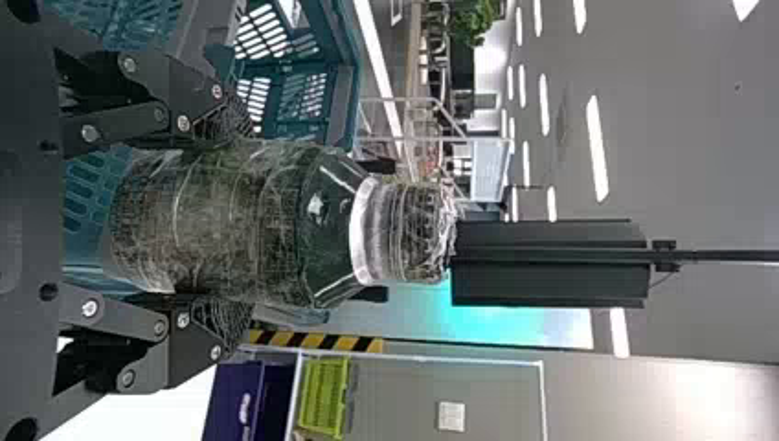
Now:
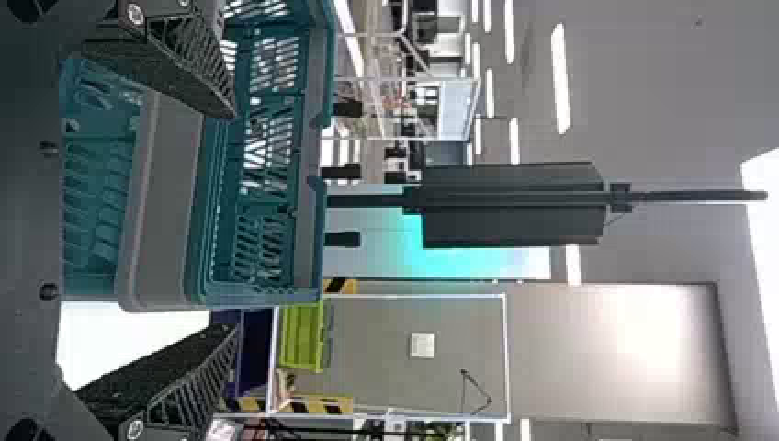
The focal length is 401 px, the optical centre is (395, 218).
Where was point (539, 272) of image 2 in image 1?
[580, 341]
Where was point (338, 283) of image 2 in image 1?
[365, 342]
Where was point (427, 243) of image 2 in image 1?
[457, 299]
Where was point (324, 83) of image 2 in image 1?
[347, 112]
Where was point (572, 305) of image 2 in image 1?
[621, 380]
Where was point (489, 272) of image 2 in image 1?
[525, 339]
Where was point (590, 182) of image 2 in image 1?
[632, 240]
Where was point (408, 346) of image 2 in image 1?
[436, 416]
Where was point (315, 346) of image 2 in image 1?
[336, 408]
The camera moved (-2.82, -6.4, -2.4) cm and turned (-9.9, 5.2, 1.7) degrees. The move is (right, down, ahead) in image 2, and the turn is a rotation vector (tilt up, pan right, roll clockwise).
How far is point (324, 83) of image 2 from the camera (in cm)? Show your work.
In image 1: (347, 112)
Lens distortion: small
Without the rotation = (347, 112) rotated by (9.9, -5.2, -1.7) degrees = (301, 33)
Parallax in y = 33 - 83 = -50 px
Pixels from centre = 33 - 218 = -185 px
Depth = (focal length * move down - pixels from centre * move ahead) / parallax = (401 * (-6.4) - (-185) * (-2.4)) / (-50) = (-2566.4 - 444) / (-50) = -3010.4 / (-50) = 60.2 cm
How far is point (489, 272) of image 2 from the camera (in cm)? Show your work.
In image 1: (525, 339)
Lens distortion: small
Without the rotation = (525, 339) rotated by (9.9, -5.2, -1.7) degrees = (484, 261)
Parallax in y = 261 - 272 = -11 px
Pixels from centre = 261 - 218 = 43 px
Depth = (focal length * move down - pixels from centre * move ahead) / parallax = (401 * (-6.4) - 43 * (-2.4)) / (-11) = (-2566.4 - (-103.2)) / (-11) = -2463.2 / (-11) = 223.9 cm
